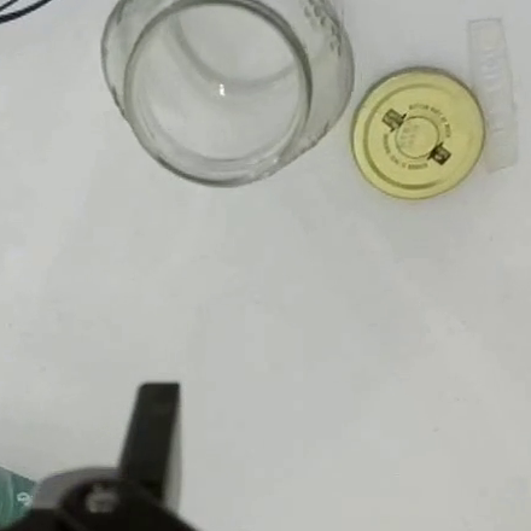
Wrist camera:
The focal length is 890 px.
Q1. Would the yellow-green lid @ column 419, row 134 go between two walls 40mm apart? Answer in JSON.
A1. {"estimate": false}

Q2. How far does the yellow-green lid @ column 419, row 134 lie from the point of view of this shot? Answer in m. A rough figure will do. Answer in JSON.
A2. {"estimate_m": 0.45}

